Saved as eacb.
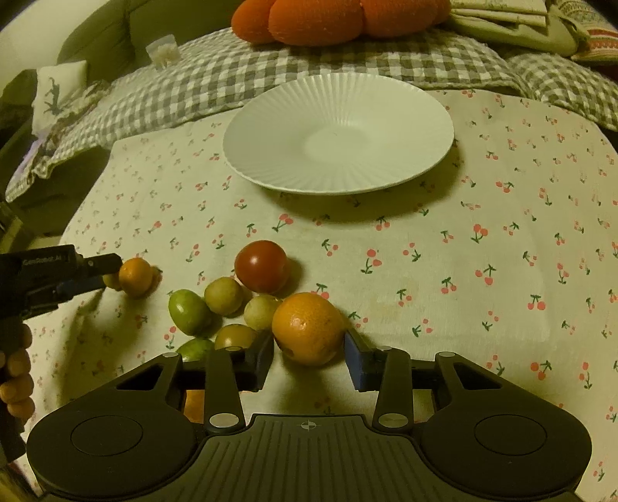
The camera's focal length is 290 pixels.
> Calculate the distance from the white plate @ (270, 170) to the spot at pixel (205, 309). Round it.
about 12 cm
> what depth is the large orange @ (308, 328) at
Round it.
about 15 cm
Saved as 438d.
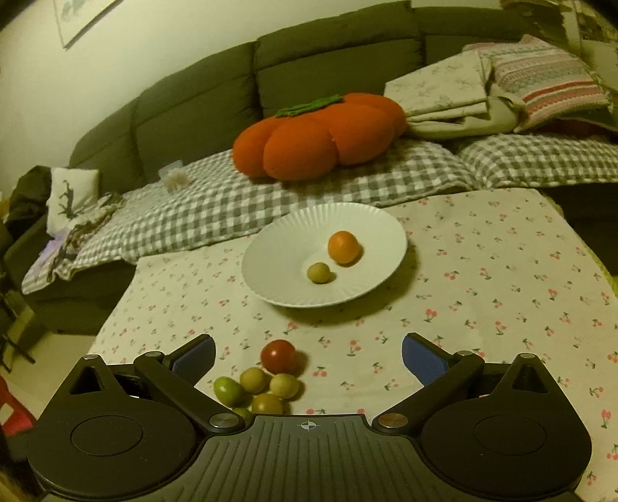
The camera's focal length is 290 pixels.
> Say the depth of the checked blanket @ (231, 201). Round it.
about 54 cm
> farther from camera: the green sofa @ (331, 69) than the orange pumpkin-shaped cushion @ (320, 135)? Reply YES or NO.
YES
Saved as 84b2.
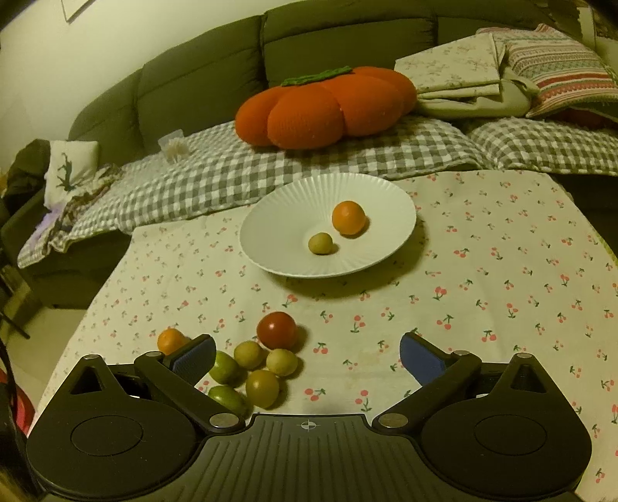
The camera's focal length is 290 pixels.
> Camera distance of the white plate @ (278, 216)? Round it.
about 39 cm
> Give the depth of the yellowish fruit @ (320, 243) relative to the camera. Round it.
about 34 cm
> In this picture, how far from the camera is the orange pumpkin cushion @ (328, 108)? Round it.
about 41 cm
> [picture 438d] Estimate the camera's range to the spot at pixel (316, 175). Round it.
about 48 cm
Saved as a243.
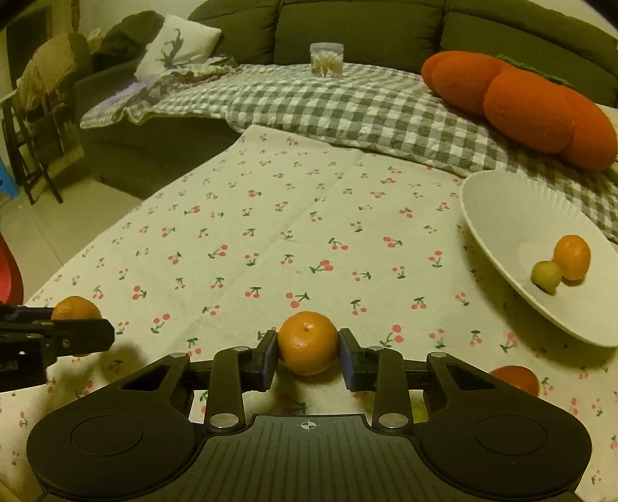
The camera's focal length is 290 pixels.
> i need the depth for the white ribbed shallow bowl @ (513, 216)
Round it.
about 24 cm
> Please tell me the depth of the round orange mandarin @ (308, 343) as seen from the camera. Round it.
about 13 cm
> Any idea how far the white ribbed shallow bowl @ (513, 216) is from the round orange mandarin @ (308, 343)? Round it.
about 25 cm
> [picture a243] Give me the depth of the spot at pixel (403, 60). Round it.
about 67 cm
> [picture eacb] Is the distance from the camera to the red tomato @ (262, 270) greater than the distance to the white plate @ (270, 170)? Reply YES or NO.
NO
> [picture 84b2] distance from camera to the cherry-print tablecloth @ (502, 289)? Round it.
about 25 cm
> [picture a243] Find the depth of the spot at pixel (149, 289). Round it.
about 21 cm
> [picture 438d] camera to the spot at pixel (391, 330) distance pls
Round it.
about 29 cm
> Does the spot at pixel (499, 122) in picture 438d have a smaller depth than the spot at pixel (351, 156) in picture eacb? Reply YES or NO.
NO
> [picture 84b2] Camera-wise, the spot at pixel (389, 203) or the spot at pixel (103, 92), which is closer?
the spot at pixel (389, 203)
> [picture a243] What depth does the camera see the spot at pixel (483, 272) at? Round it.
about 21 cm
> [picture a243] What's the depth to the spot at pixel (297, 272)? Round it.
about 22 cm
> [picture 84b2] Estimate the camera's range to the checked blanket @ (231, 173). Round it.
about 50 cm
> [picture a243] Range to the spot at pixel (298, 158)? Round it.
about 36 cm
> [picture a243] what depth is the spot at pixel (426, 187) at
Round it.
about 31 cm
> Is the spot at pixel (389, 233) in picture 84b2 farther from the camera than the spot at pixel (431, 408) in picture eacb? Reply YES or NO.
YES
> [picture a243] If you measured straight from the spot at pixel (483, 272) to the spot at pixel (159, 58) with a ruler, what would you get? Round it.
about 137 cm
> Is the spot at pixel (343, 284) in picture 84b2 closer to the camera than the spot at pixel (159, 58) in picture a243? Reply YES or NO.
YES
